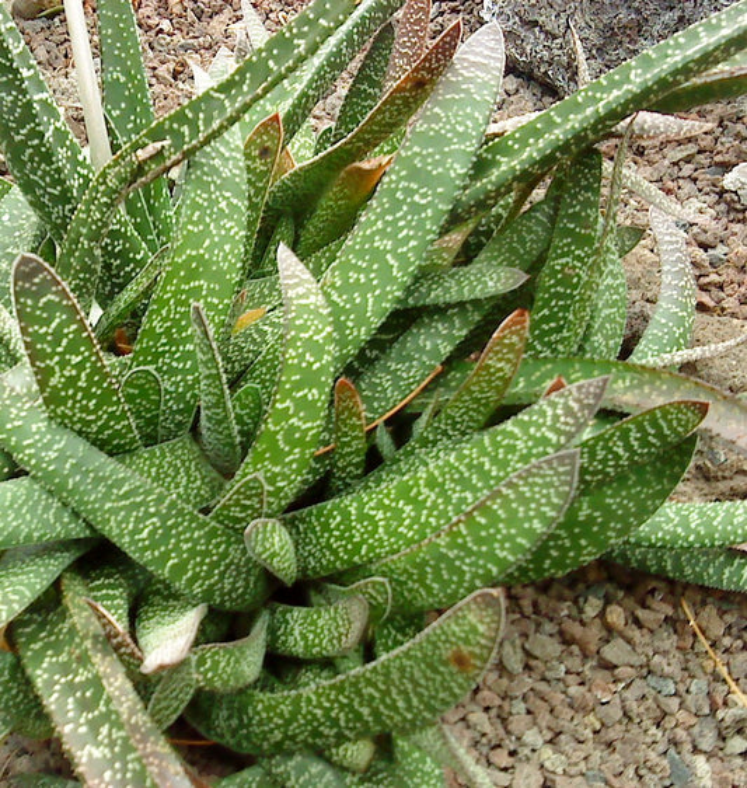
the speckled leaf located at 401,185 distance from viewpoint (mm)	624
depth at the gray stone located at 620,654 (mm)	654
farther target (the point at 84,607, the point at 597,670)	point at 597,670
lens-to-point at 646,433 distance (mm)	568
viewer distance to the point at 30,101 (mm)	609
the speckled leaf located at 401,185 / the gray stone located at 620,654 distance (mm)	214
